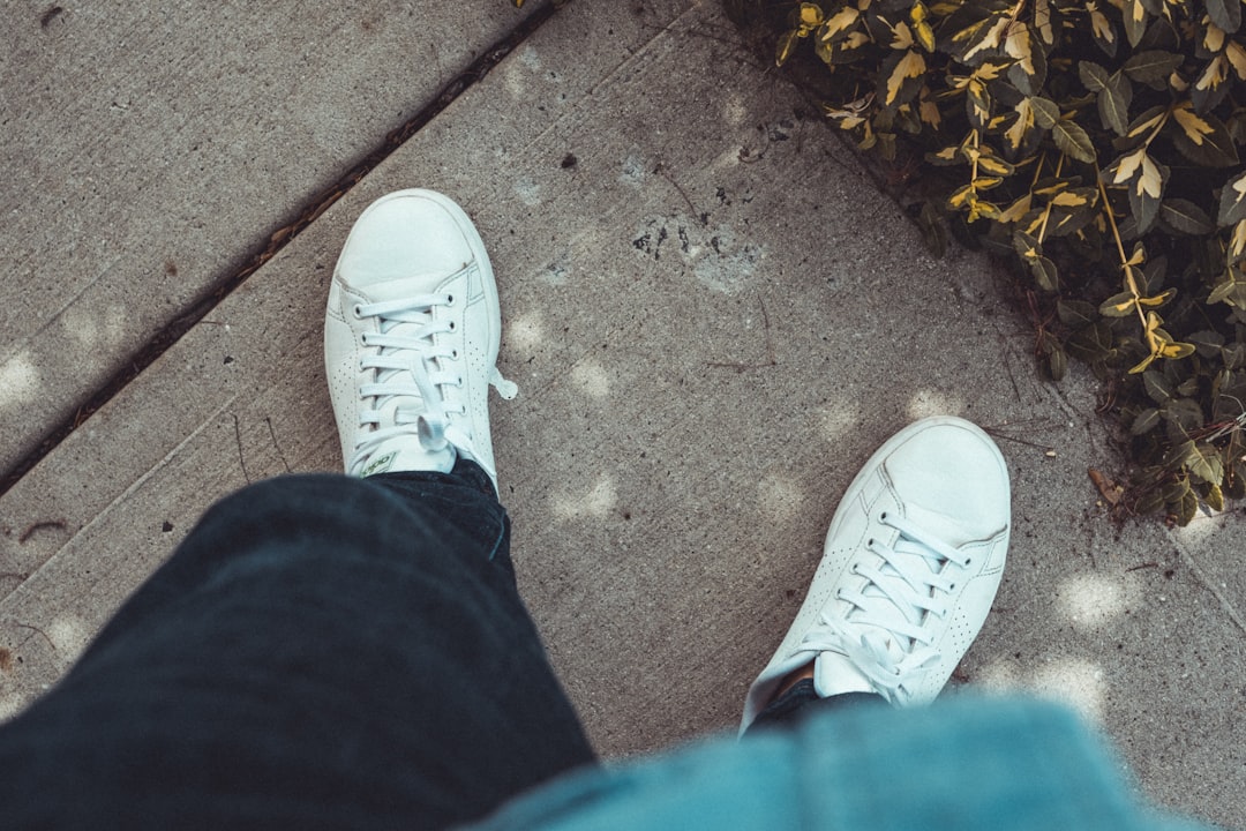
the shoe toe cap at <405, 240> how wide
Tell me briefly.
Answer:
roughly 8.3 centimeters
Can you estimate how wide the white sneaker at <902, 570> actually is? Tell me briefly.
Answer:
It measures about 11.9 centimeters.
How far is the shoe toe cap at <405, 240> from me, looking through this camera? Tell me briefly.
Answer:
72.0 centimeters from the camera.
